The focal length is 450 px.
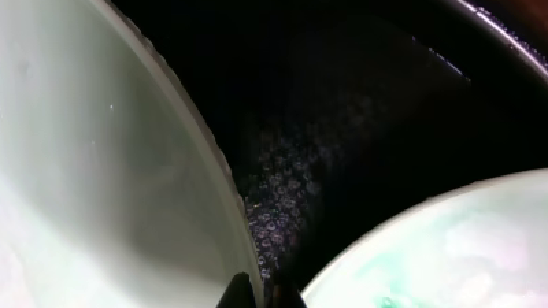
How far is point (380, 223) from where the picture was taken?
154mm

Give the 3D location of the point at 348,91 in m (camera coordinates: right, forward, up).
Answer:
(0.024, 0.147, 0.021)

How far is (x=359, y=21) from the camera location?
14.2cm

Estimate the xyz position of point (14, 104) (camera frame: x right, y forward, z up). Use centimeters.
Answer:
(-6.9, 11.4, 1.3)

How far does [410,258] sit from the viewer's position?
0.484 feet

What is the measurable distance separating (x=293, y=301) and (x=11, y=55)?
9.4 centimetres

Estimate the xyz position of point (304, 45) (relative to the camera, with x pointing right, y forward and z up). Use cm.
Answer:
(1.0, 14.4, 3.5)

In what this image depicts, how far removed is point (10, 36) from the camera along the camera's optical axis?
0.363 ft

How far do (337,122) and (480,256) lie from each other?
63 mm

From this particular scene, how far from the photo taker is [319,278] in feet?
0.47

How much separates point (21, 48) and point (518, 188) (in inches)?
5.80

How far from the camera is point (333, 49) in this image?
0.14m

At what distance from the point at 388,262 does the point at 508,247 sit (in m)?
0.04

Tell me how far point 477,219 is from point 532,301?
3.5cm

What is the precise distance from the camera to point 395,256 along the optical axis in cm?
14.7

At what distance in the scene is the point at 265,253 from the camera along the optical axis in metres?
0.15

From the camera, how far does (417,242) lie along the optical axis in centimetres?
14.6
